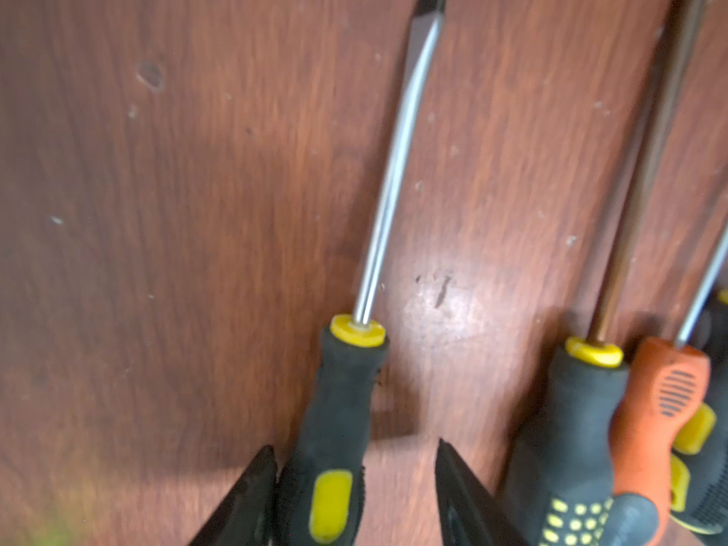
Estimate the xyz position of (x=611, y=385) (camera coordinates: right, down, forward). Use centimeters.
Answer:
(7.0, 3.0, 8.7)

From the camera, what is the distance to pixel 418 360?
0.095m

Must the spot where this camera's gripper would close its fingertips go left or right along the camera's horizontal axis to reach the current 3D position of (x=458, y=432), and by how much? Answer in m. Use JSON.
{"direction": "right", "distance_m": 0.036}

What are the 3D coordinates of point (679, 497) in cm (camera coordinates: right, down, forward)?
(11.3, 7.5, 10.9)

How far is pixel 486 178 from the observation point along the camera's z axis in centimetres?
8.0

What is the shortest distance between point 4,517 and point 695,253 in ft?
0.746

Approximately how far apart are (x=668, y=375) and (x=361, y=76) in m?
0.120

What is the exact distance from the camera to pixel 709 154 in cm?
8.7

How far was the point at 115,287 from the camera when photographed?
74mm

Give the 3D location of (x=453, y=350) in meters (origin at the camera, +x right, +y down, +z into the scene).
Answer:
(0.028, 0.023, 0.096)

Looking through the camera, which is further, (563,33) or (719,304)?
(719,304)

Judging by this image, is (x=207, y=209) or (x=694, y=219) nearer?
(x=207, y=209)

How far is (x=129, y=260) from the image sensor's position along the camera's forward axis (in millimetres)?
73

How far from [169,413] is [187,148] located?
2.73 inches

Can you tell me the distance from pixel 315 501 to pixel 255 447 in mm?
31

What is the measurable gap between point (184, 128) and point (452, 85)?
60 mm

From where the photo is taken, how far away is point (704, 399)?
0.340 feet

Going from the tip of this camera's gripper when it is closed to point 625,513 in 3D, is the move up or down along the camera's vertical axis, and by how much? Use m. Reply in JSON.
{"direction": "down", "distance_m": 0.019}

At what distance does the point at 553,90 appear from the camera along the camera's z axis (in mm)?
76

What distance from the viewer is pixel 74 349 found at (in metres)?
0.077

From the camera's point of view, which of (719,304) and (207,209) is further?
(719,304)

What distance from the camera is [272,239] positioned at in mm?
76

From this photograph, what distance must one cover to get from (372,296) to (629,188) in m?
0.075

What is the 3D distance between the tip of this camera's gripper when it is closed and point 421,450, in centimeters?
2.7

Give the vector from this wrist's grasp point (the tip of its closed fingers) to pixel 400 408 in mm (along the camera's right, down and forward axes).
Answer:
(14, -11, 7)
